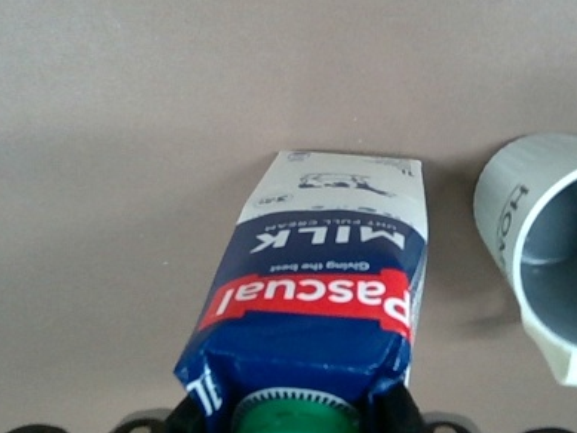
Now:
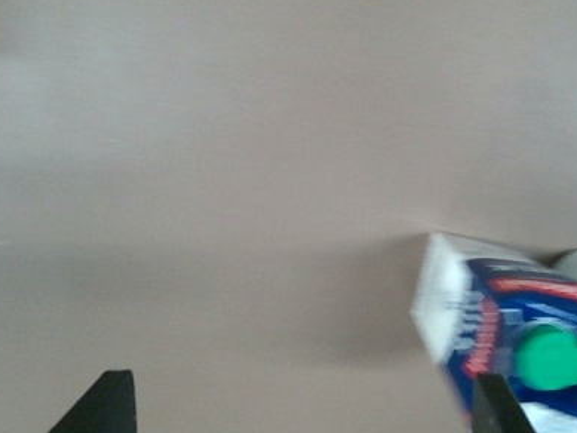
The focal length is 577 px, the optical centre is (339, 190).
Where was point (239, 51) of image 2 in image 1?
out of view
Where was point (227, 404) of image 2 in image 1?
[63, 423]
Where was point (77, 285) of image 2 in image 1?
out of view
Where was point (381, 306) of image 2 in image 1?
hidden
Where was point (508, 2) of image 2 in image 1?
out of view
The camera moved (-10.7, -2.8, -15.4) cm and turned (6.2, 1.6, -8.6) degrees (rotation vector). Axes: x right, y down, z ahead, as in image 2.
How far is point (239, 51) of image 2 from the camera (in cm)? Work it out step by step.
Same point in image 1: out of view, so can't triangulate
Estimated depth ≈ 45.5 cm
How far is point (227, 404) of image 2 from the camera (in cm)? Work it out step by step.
Same point in image 1: (63, 423)
Lens distortion: small
Corrected for the turn = (63, 423) rotated by (-6.2, -1.6, 8.6) degrees = (-10, 454)
Disparity in x = -10 - 227 = -237 px
Pixels from centre = -10 - 339 = -349 px
Depth = (focal length · move right - pixels from centre · move ahead) / disparity = (577 · (-10.7) - (-349) · (-15.4)) / (-237) = (-6173.9 - 5374.6) / (-237) = -11548.5 / (-237) = 48.7 cm
